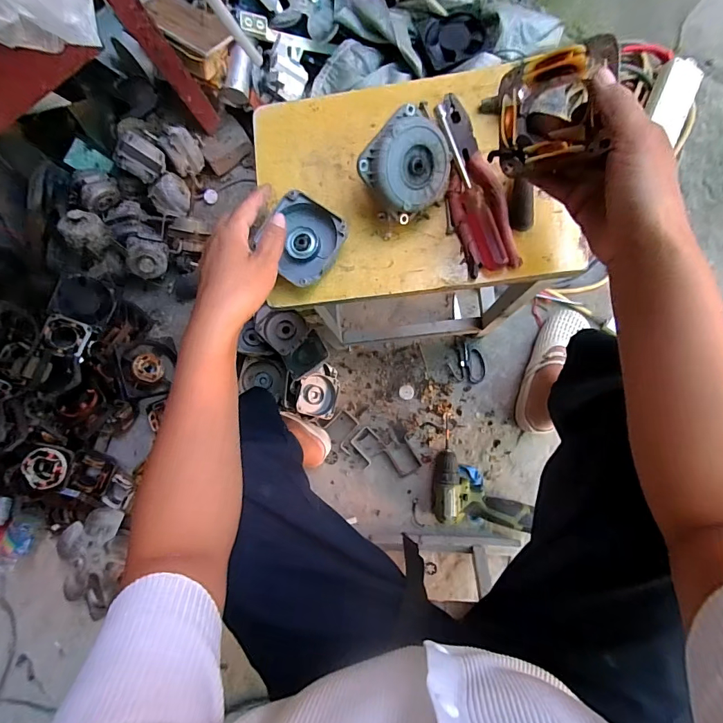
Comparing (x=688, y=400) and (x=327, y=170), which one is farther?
(x=327, y=170)

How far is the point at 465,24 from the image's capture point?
2.639 feet

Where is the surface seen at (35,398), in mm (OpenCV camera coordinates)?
(-633, 73, 762)

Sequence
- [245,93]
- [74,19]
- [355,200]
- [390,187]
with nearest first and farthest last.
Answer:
[74,19]
[390,187]
[355,200]
[245,93]

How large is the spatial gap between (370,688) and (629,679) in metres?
0.24

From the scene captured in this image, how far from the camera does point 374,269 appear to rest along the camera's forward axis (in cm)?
43.1

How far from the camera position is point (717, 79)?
87.4cm

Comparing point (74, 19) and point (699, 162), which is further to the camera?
point (699, 162)

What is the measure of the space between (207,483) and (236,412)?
0.215 ft

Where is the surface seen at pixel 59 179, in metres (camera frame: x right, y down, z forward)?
(-0.651, -0.392, 0.858)

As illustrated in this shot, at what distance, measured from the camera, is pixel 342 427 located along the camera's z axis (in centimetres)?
86.8

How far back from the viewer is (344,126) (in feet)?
1.49

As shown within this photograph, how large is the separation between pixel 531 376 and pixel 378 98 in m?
0.56

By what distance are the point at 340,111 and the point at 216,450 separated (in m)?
0.39

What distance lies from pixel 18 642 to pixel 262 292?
1.14m

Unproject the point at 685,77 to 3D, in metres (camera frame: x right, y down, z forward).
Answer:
(0.607, -0.533, 0.795)

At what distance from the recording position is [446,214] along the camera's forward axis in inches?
16.94

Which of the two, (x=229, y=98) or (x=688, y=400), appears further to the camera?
(x=229, y=98)

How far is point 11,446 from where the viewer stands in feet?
2.45

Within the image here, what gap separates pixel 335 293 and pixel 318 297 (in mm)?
20

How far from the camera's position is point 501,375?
84.0 cm

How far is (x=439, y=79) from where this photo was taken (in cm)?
45.1

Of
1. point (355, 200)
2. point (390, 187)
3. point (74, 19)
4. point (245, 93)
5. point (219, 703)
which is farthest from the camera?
point (245, 93)
